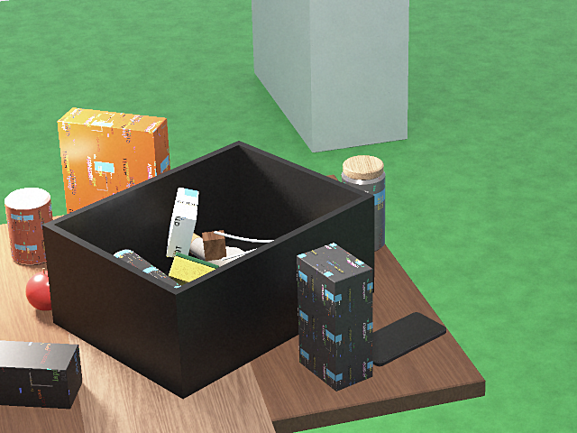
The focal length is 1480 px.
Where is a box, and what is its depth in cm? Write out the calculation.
Pixel: (335, 316)
Opposite edges: (334, 244), (334, 390)
Apparent span = 390 - 244 = 146 px
Physical span ≈ 20.5 cm
Distance = focal length × physical span / apparent span = 1480 × 20.5 / 146 = 207.8 cm
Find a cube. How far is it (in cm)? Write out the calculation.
Pixel: (214, 245)
Opposite edges: (212, 232), (216, 259)
Apparent span = √((216 - 212)² + (259 - 232)²) = 27 px
Physical span ≈ 4.2 cm
Distance = focal length × physical span / apparent span = 1480 × 4.2 / 27 = 230.2 cm
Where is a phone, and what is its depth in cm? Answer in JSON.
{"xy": [404, 337], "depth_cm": 218.8}
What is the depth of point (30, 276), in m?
2.396
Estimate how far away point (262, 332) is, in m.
2.154
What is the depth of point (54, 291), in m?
2.229
